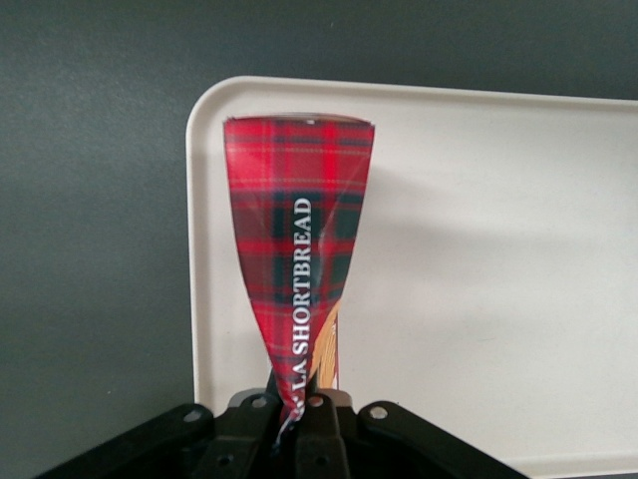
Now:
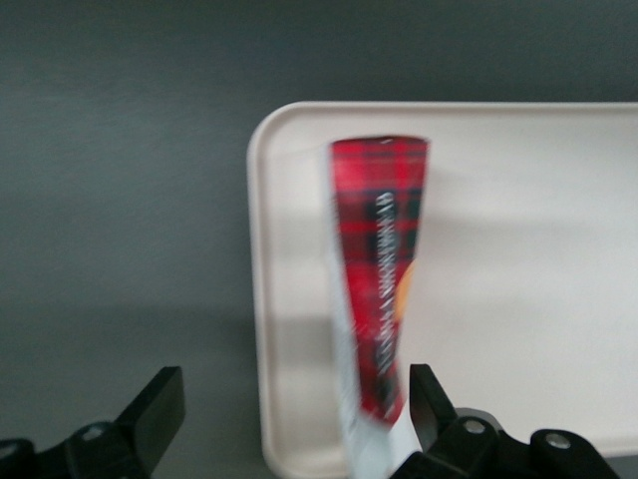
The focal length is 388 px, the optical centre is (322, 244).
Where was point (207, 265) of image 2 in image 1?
[133, 266]
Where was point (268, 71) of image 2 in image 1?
[210, 40]
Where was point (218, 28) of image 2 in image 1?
out of view
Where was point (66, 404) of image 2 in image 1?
out of view
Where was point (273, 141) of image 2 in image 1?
[214, 122]
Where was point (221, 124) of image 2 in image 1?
[153, 99]
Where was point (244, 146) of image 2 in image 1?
[180, 126]
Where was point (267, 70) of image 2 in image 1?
[209, 39]
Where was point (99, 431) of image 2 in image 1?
on the gripper
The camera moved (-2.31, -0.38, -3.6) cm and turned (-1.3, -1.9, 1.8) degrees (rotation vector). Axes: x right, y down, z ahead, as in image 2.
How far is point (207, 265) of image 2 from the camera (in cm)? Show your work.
Same point in image 1: (133, 266)
Lens distortion: small
Corrected for the turn = (133, 266) rotated by (1.3, 1.9, -1.8) degrees = (150, 263)
Disparity in x = 150 - 207 = -57 px
Pixels from centre = 150 - 322 = -172 px
Depth = (focal length * move right - pixels from centre * move ahead) / disparity = (388 * (-2.31) - (-172) * (-3.6)) / (-57) = (-896.28 - 619.2) / (-57) = -1515.48 / (-57) = 26.6 cm
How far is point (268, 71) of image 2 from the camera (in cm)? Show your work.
Same point in image 1: (210, 40)
Lens distortion: small
Corrected for the turn = (210, 40) rotated by (1.3, 1.9, -1.8) degrees = (216, 34)
Disparity in x = 216 - 268 = -52 px
Pixels from centre = 216 - 322 = -106 px
Depth = (focal length * move right - pixels from centre * move ahead) / disparity = (388 * (-2.31) - (-106) * (-3.6)) / (-52) = (-896.28 - 381.6) / (-52) = -1277.88 / (-52) = 24.6 cm
